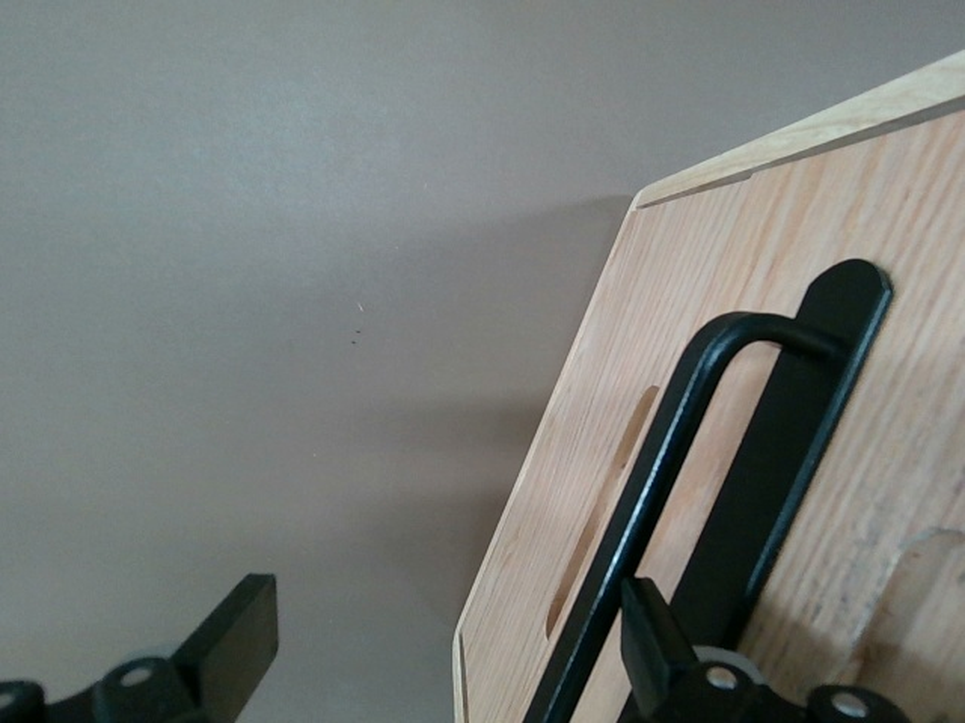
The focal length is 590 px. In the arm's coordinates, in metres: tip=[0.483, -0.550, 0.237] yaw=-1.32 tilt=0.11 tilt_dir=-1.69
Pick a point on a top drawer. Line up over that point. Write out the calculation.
Top drawer: at (786, 286)
Where the gripper would land: (431, 378)
Gap right in the picture ~ 0.104 m
Gap up in the picture ~ 0.071 m
Picture right, in the arm's axes = (cos(yaw), sin(yaw)) = (cos(-1.32), sin(-1.32)) = (0.248, -0.969)
Picture up, in the arm's axes = (-sin(yaw), cos(yaw)) = (0.969, 0.248)
Move = gap right * picture right + gap up * picture up = 0.104 * (0.248, -0.969) + 0.071 * (0.969, 0.248) = (0.095, -0.083) m
New position = tip + move = (0.483, -0.550) + (0.095, -0.083) = (0.578, -0.633) m
Distance to move = sqrt(0.095**2 + (-0.083)**2) = 0.126 m
Lined up to begin with (within 0.02 m)? 0.126 >= 0.02, so no
